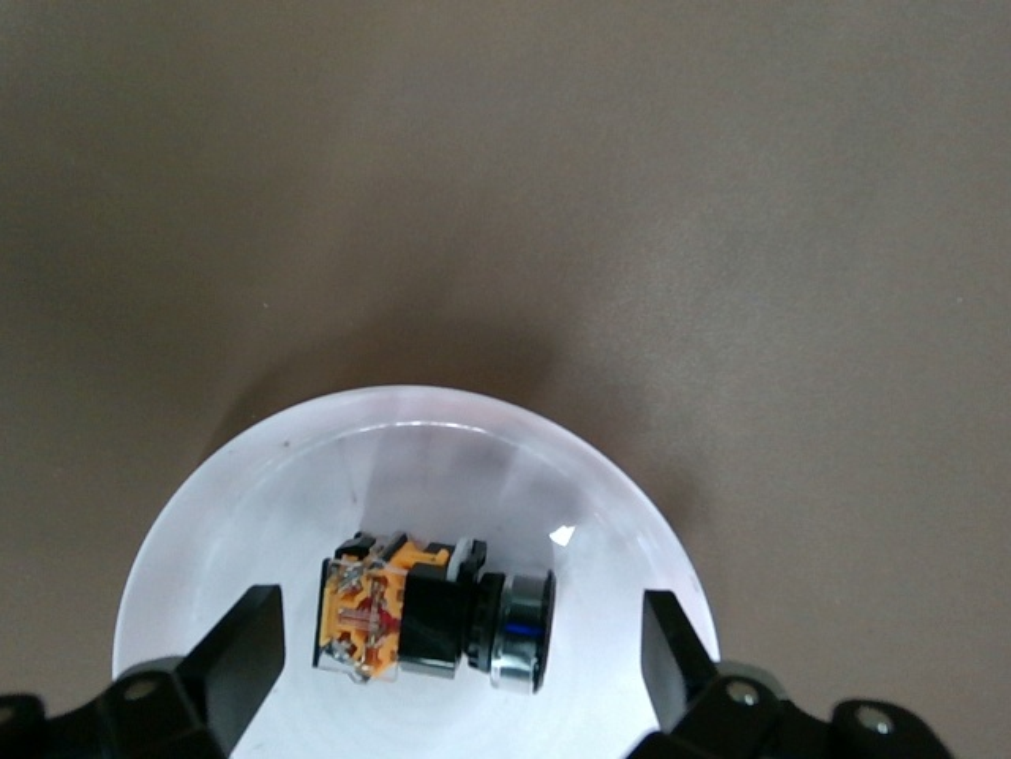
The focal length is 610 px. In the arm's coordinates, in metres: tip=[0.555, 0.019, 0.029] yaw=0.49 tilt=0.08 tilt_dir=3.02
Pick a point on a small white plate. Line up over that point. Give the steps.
Small white plate: pixel (439, 465)
Going straight down, the gripper lands at: (473, 590)
Error right in the image ~ -0.012 m
Error up in the image ~ 0.033 m
Image right, in the arm's axes = (cos(yaw), sin(yaw)) = (cos(0.49), sin(0.49)) = (0.882, 0.471)
Image up, in the arm's axes = (-sin(yaw), cos(yaw)) = (-0.471, 0.882)
Move = error right * image right + error up * image up = -0.012 * (0.882, 0.471) + 0.033 * (-0.471, 0.882) = (-0.026, 0.023) m
Target = tip + move = (0.555, 0.019) + (-0.026, 0.023) = (0.529, 0.042) m
Length of the move = sqrt((-0.026)**2 + 0.023**2) = 0.035 m
Lined up to begin with (within 0.02 m)? 0.035 >= 0.02, so no
